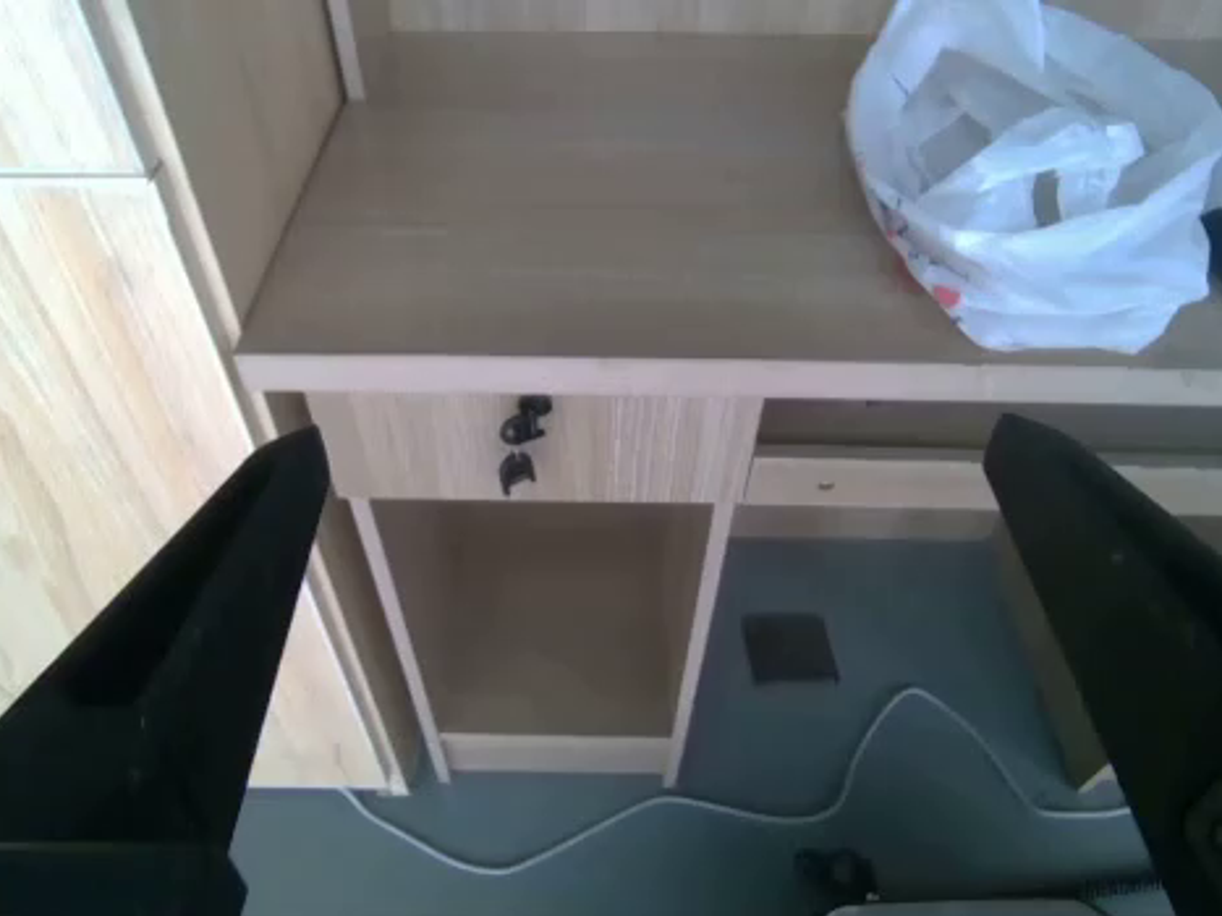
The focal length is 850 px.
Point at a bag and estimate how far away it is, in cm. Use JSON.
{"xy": [1034, 140], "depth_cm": 45.1}
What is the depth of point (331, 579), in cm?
68.9
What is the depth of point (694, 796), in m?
1.04
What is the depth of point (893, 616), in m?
1.18
